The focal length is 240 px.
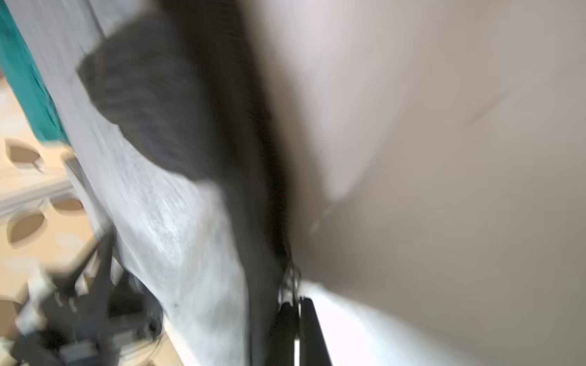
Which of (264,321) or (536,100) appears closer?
(536,100)

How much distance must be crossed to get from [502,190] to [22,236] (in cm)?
103.3

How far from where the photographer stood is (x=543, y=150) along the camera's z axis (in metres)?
0.05

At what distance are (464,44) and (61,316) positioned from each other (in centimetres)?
34.2

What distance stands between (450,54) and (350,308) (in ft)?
0.28

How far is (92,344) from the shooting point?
0.22 metres

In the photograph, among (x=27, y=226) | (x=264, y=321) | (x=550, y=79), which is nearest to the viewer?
(x=550, y=79)

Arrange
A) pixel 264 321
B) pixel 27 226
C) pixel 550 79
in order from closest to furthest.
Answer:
pixel 550 79 → pixel 264 321 → pixel 27 226

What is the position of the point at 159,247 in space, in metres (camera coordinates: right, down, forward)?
(-0.081, 0.036, 0.140)

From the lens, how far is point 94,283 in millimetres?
232

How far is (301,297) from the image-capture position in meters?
0.10

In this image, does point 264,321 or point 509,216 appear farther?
point 264,321

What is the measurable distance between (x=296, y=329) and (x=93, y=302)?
0.25 m

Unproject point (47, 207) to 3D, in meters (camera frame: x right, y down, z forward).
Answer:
(-0.752, 0.069, 0.702)

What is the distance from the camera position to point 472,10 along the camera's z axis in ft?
0.15

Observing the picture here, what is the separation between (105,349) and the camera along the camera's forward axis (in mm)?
223

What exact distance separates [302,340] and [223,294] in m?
0.05

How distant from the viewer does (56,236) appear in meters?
0.69

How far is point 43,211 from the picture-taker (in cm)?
69.4

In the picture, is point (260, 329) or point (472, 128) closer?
point (472, 128)

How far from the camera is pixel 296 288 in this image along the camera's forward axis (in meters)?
0.11

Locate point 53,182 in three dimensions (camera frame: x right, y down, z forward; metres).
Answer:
(-0.742, -0.003, 0.708)

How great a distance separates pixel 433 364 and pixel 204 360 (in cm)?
12.7
